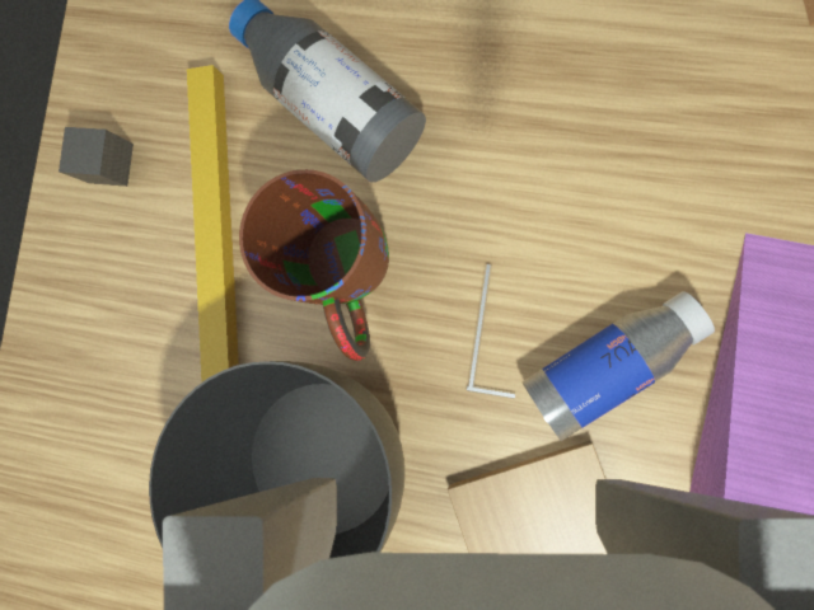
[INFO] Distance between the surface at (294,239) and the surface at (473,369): 14.7 centimetres
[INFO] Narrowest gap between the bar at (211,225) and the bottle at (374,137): 2.6 centimetres
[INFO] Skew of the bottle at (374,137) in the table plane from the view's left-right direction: 43°
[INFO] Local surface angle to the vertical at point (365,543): 15°
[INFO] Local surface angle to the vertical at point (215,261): 89°
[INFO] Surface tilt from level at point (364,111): 3°
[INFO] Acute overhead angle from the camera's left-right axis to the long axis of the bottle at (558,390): 33°
